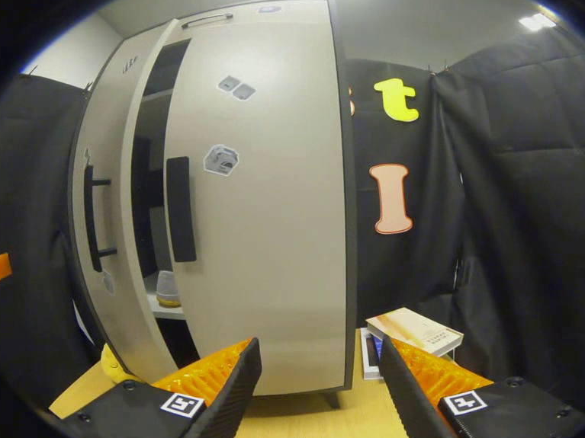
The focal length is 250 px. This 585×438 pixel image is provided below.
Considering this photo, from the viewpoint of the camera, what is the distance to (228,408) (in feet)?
0.224

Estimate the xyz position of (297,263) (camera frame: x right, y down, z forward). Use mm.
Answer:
(6, 67, 311)

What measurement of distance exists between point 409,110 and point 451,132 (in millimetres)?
220

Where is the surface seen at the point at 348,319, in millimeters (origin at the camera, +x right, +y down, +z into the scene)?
(83, 172, 328)

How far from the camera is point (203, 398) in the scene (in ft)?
0.222

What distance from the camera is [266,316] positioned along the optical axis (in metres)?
0.309

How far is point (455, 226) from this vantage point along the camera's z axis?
802mm

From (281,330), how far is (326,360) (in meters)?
0.109

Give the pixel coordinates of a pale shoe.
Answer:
(165, 290)

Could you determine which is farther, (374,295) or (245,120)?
(374,295)

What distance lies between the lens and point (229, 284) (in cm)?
29.8

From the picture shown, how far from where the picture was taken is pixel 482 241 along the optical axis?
696 mm

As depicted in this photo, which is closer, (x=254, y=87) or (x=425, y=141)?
(x=254, y=87)

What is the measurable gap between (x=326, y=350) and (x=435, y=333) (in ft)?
1.248

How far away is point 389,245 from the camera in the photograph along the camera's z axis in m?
0.825

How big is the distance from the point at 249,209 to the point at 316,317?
196 mm

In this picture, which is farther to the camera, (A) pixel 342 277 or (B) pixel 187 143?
(A) pixel 342 277

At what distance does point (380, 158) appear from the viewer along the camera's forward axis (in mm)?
840
